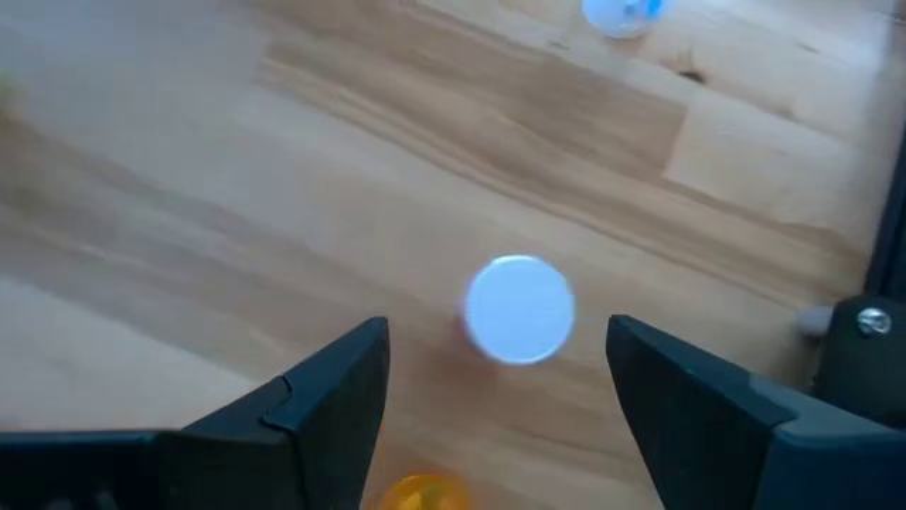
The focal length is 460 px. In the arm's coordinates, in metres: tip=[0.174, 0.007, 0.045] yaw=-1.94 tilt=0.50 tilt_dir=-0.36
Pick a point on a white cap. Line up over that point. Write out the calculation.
White cap: pixel (520, 302)
Going straight down, the gripper lands at: (507, 334)
Error right in the picture ≈ 0.003 m
Error up in the picture ≈ 0.006 m
Picture right, in the arm's axes = (cos(yaw), sin(yaw)) = (cos(-1.94), sin(-1.94)) = (-0.361, -0.933)
Picture up, in the arm's axes = (-sin(yaw), cos(yaw)) = (0.933, -0.361)
Move = error right × picture right + error up × picture up = 0.003 × (-0.361, -0.933) + 0.006 × (0.933, -0.361) = (0.005, -0.005) m
Goal = tip + move = (0.174, 0.007) + (0.005, -0.005) = (0.179, 0.002) m
Distance to move = √(0.005² + (-0.005)²) = 0.007 m
Lined up before moving (within 0.02 m)? 0.007 < 0.02, so yes
